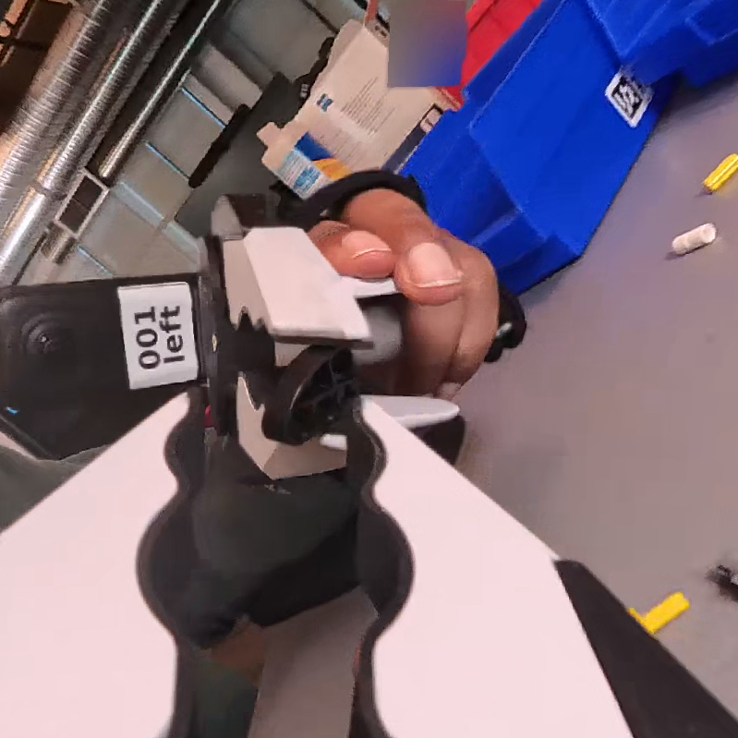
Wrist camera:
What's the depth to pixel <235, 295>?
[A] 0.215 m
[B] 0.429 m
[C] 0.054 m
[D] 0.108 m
A
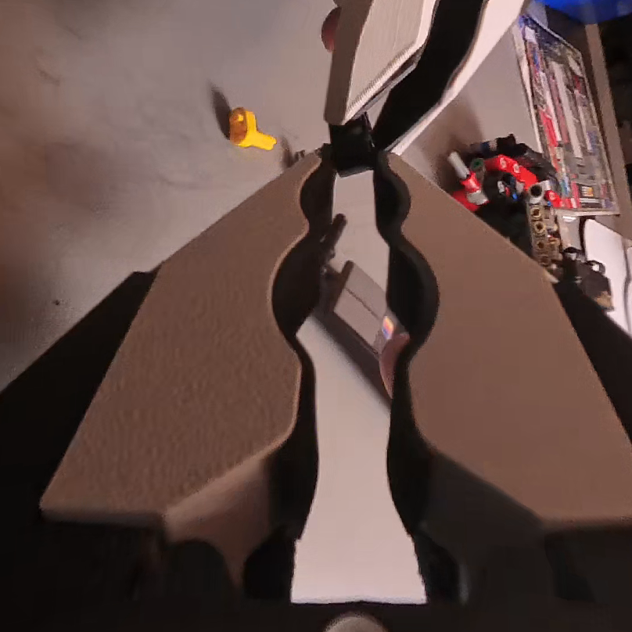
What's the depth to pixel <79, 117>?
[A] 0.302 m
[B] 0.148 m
B
